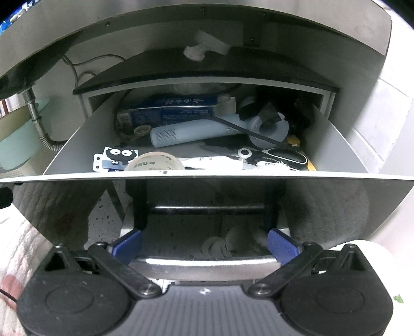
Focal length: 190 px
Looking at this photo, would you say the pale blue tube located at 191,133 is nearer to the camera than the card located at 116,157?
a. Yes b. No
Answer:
b
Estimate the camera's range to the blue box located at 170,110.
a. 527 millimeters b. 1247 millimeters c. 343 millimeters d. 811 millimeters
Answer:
c
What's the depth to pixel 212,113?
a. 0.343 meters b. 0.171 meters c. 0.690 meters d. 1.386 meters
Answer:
a
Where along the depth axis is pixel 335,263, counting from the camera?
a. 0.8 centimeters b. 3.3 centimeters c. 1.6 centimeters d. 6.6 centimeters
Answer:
d
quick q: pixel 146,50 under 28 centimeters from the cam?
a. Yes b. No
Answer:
b
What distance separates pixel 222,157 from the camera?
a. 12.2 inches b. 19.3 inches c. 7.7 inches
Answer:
a
